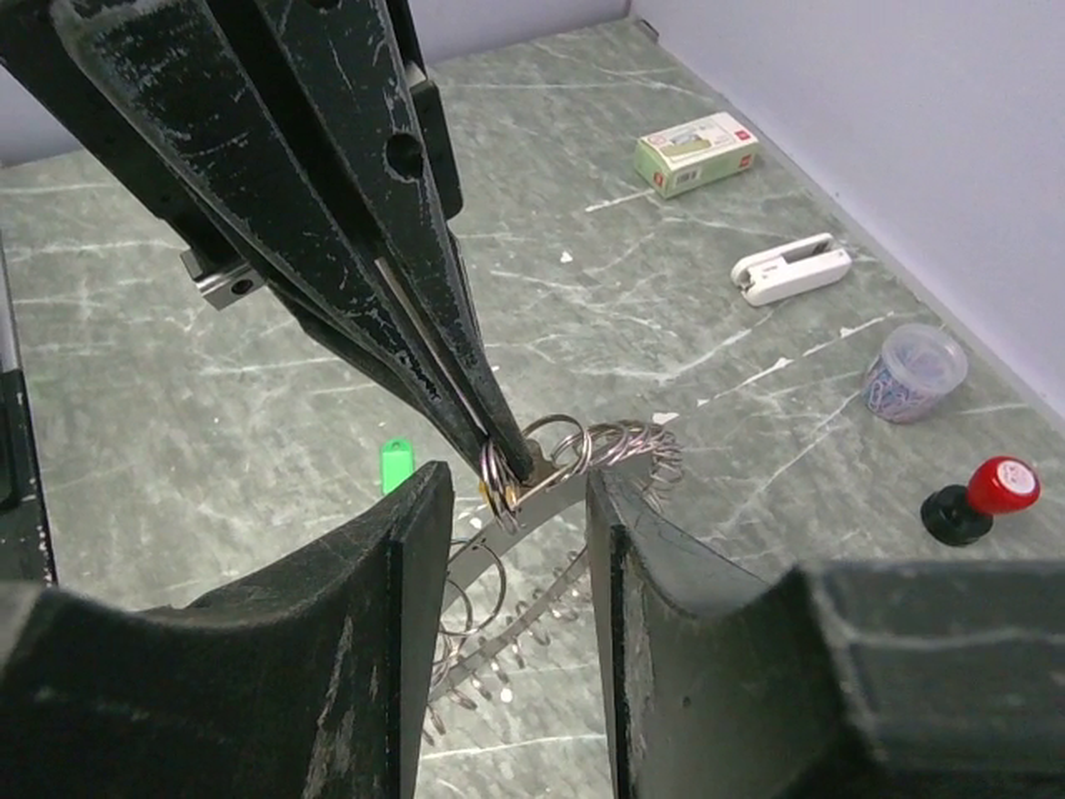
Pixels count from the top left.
Q1. Which side of the white clip, left or right, should a spoon go if it must sit between the white clip and the green key at <396, 453> in the picture?
A1. Left

Q2. Which side of the green key at <396, 453>, right or left from the camera's view, can a gripper come in from sideways with no risk of bumping the white clip?
A2. Left

Q3. If y counts upward from the bottom of the image, does min(y of the white clip, y of the green key at <396, 453>) equal the y of the white clip?
A3. No

